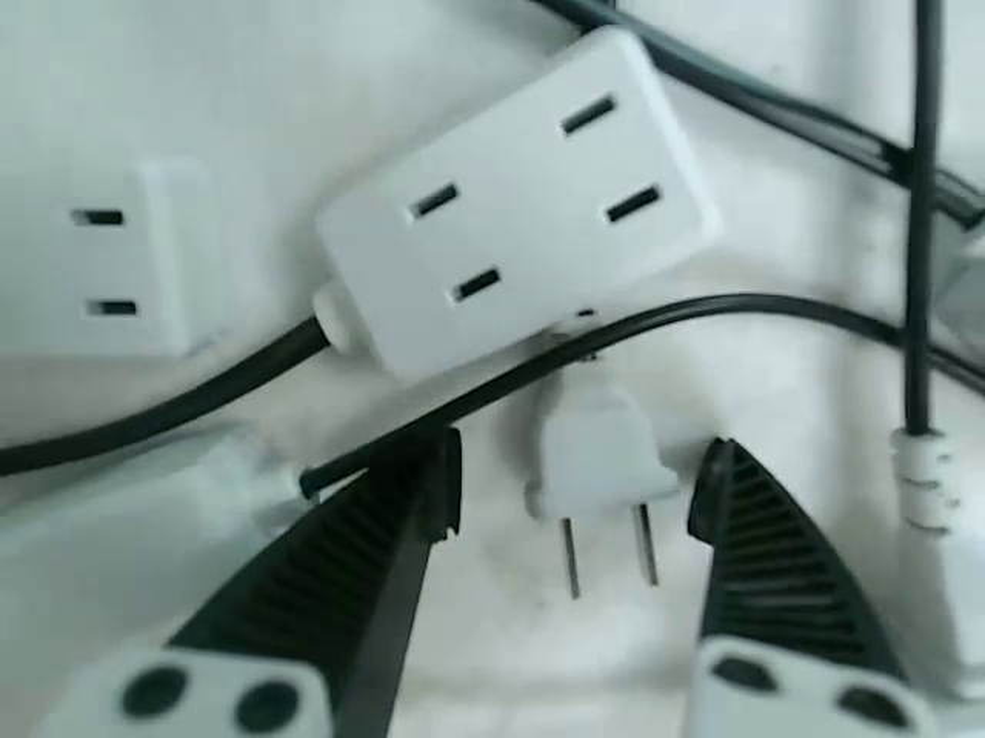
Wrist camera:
Operator: need width of the socket block
Answer in mm.
Robot: 30 mm
Operator: How long does the socket block measure from end to end?
A) 13 mm
B) 102 mm
C) 51 mm
D) 25 mm
Robot: C)
Operator: camera to the socket block distance pls
A) 149 mm
B) 95 mm
C) 61 mm
Robot: B)
Operator: what is distance of the loose plug to the camera
A) 113 mm
B) 162 mm
Robot: A)
